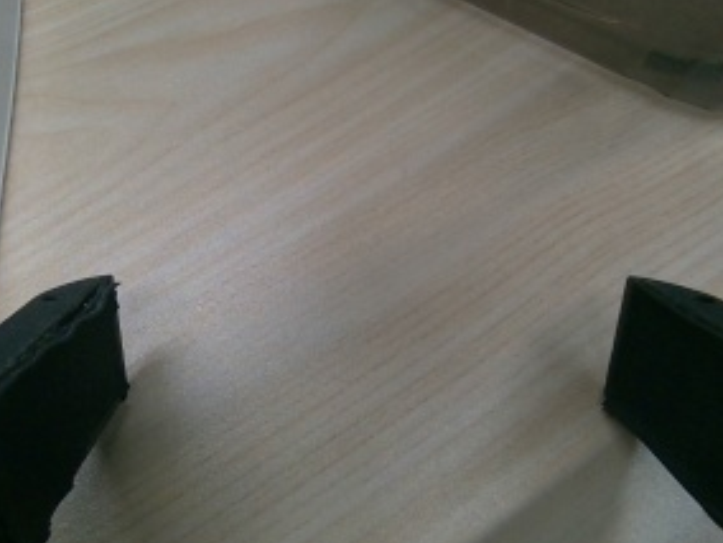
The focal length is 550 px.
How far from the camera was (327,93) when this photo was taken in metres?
0.134

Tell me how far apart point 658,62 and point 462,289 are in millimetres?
85

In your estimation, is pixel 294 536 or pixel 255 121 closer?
pixel 294 536

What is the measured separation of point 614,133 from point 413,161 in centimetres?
4.9

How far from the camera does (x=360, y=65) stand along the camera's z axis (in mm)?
140

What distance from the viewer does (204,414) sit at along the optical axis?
0.321ft

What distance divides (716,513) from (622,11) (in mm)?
121

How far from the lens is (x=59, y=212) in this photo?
11.4cm

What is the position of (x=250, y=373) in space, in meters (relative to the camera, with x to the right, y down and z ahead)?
(-0.021, 0.019, 0.102)

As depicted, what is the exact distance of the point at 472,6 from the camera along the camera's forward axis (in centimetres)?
15.3

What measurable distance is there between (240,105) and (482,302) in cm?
7.3

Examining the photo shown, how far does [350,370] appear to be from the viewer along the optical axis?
104 mm

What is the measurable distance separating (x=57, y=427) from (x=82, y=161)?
0.243ft

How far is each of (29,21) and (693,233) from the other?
0.170 metres

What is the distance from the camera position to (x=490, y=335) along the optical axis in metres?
0.109

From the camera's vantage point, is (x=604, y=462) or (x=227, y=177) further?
(x=227, y=177)

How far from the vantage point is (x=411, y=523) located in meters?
0.093

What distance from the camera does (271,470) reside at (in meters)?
0.095

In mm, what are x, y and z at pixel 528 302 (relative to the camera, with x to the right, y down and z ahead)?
(33, 6, 113)

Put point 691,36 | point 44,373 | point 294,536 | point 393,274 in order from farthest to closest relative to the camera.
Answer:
1. point 691,36
2. point 393,274
3. point 294,536
4. point 44,373

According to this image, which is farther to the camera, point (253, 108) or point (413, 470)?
point (253, 108)

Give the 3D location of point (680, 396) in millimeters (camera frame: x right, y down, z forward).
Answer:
(43, 17, 79)

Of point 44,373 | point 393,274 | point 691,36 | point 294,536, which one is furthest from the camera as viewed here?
point 691,36
